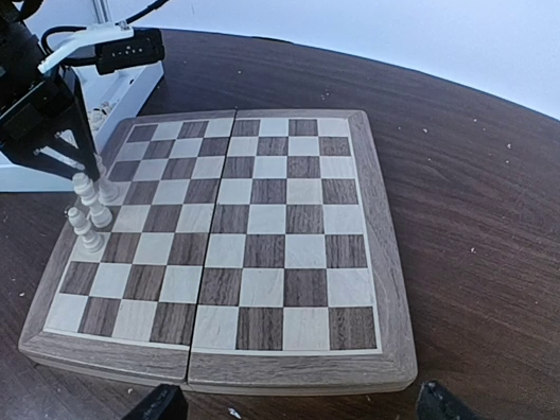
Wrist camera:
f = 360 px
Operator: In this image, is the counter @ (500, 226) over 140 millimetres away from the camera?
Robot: yes
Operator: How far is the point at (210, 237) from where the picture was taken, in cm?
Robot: The range from the camera to the point at (210, 237) is 27.3 centimetres.
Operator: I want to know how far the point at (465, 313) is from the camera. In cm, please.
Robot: The depth of the point at (465, 313) is 24.5 centimetres.
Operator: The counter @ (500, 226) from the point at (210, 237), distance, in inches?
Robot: The vector from the counter @ (500, 226) to the point at (210, 237) has a length of 10.4 inches.
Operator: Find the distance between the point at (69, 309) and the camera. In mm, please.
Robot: Relative to the camera, the point at (69, 309) sits at a depth of 233 millimetres.
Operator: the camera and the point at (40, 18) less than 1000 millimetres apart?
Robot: yes
